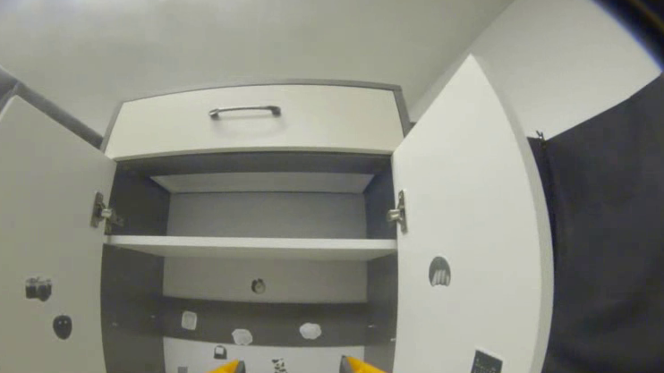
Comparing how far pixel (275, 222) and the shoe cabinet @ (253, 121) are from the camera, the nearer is the shoe cabinet @ (253, 121).
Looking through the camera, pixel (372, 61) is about 1779 millimetres away.
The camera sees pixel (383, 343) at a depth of 425 millimetres.
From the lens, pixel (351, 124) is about 454 millimetres away.
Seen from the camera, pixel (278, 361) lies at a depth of 521 millimetres.
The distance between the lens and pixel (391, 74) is 1906 millimetres.
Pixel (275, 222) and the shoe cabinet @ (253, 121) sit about 300 millimetres from each other.
